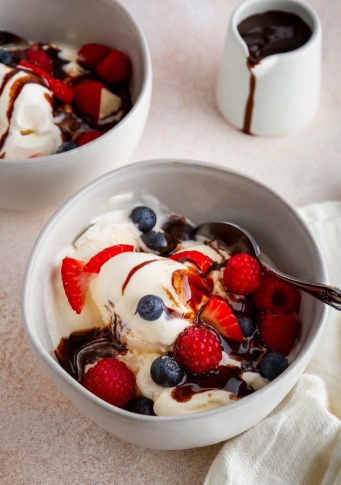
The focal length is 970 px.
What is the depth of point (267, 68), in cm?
52.4
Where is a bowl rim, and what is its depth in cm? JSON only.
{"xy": [175, 417], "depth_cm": 39.6}
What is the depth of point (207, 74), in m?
0.594
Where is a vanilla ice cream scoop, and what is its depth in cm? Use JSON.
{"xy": [144, 283], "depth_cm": 44.1}
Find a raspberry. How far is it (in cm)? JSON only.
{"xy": [111, 381], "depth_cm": 42.1}
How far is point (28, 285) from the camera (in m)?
0.438
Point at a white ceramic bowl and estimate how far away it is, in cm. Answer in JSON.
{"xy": [197, 205], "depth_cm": 49.6}
